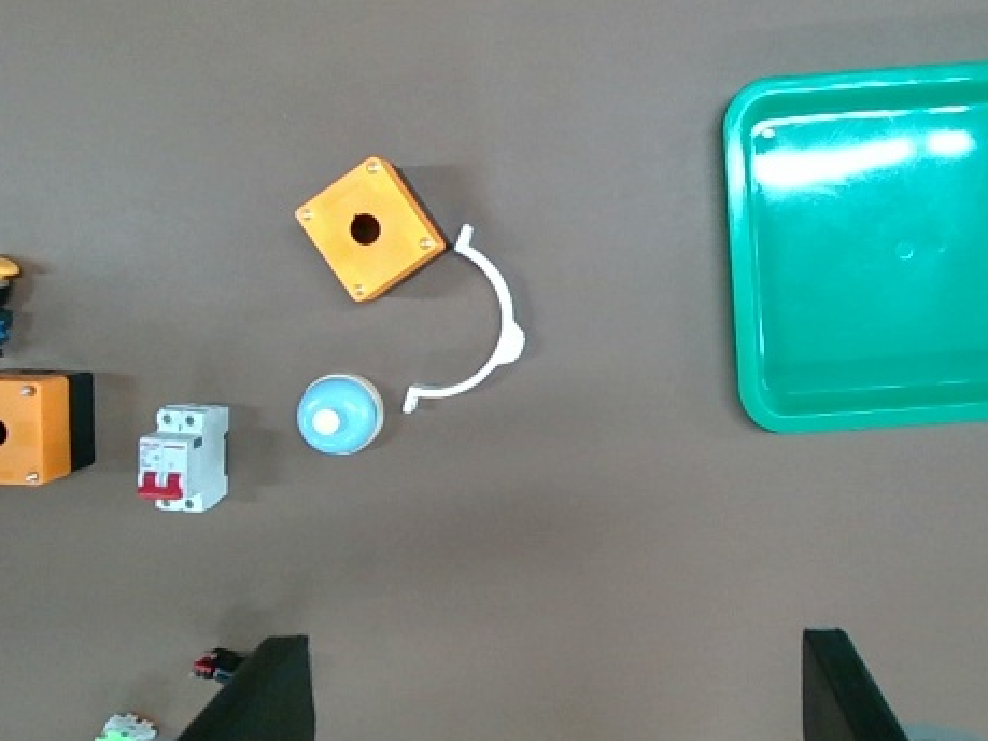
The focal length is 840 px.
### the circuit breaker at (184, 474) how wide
6 centimeters

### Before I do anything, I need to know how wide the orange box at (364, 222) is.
8 centimeters

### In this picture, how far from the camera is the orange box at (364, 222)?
59 centimeters

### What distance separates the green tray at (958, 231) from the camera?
64 centimeters

